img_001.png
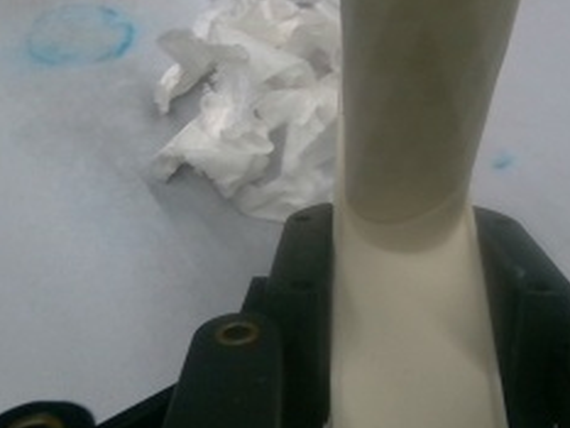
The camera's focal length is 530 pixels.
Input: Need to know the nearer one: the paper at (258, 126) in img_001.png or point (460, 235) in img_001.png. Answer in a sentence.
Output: From the camera's viewpoint, the closer of the paper at (258, 126) in img_001.png and point (460, 235) in img_001.png is point (460, 235) in img_001.png.
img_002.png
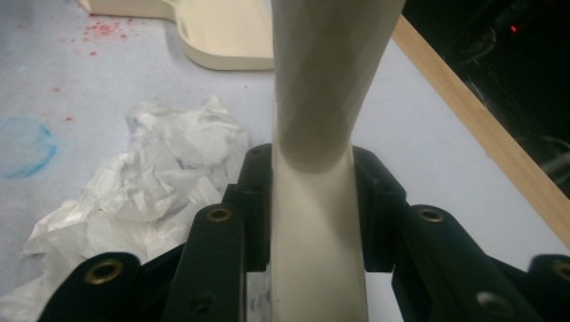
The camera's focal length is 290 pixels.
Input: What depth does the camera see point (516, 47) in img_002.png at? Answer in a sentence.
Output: The distance between the camera and point (516, 47) in img_002.png comes out to 57.1 inches.
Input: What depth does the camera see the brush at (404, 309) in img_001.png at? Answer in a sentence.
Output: In camera coordinates, the brush at (404, 309) in img_001.png has a depth of 3.3 inches.
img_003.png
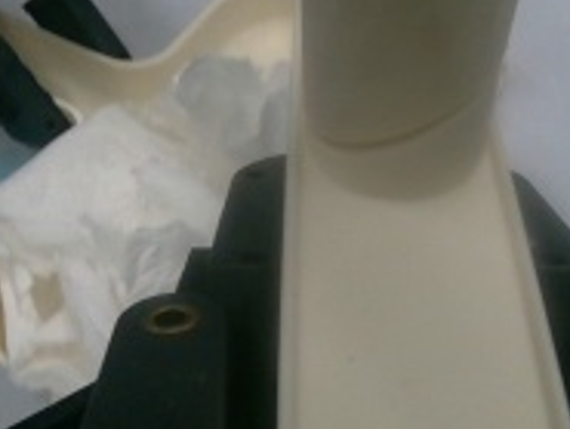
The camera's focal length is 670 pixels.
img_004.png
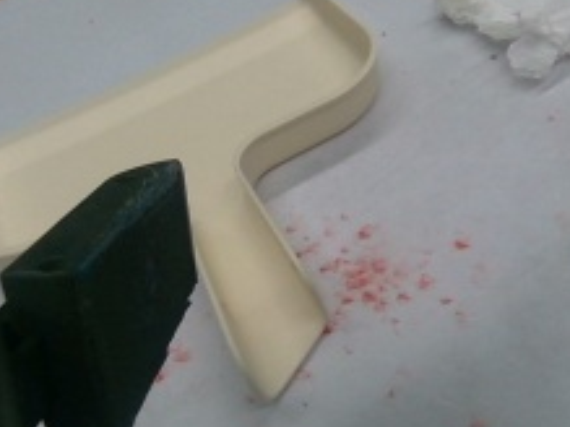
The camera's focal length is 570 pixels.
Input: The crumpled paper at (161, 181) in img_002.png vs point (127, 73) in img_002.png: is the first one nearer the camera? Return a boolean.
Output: true
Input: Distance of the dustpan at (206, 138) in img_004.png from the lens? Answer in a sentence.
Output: The dustpan at (206, 138) in img_004.png lies at roughly 9.6 inches from the camera.
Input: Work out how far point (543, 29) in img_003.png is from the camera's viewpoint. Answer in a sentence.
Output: Point (543, 29) in img_003.png lies at roughly 10.2 inches from the camera.
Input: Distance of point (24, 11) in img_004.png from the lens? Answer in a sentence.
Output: The camera sees point (24, 11) in img_004.png at a depth of 14.5 inches.
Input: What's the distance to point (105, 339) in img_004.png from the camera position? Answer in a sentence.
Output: The distance from the camera to point (105, 339) in img_004.png is 3.1 inches.
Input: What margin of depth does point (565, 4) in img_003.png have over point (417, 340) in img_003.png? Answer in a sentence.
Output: Compared with point (417, 340) in img_003.png, point (565, 4) in img_003.png is farther from the lens by 7.6 inches.
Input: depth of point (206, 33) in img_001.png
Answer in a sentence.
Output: The depth of point (206, 33) in img_001.png is 10.4 inches.
